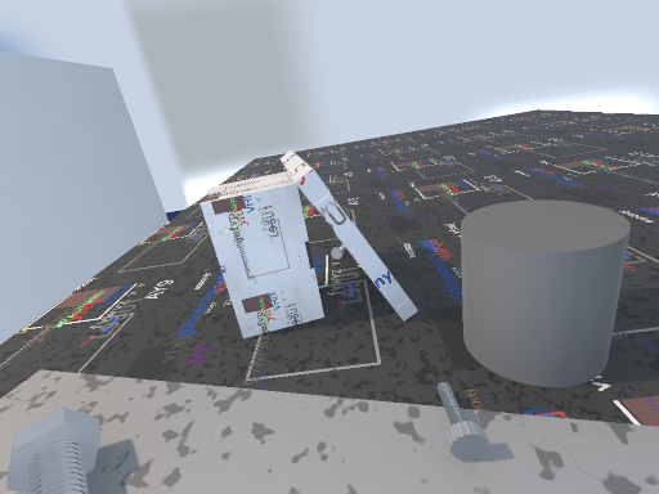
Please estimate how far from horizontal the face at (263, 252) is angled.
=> roughly 90 degrees
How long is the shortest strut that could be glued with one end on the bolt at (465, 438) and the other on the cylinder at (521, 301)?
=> roughly 24 millimeters
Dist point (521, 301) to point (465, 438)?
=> roughly 51 millimeters
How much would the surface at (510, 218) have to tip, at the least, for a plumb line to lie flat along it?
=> roughly 90 degrees
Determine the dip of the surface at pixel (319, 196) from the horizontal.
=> roughly 90 degrees
